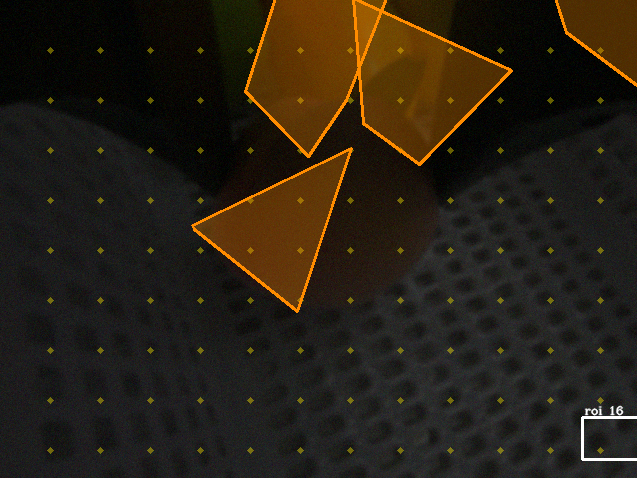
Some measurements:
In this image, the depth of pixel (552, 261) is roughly 7.5 in.
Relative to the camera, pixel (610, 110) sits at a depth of 2.5 in.
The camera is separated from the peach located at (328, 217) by 4.4 in.
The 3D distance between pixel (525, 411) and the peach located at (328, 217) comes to 4.7 in.
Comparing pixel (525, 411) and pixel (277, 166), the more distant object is pixel (525, 411).
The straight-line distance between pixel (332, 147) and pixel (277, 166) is 0.6 in.
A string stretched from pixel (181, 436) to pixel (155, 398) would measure 0.6 in.
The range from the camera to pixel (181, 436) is 4.5 in.
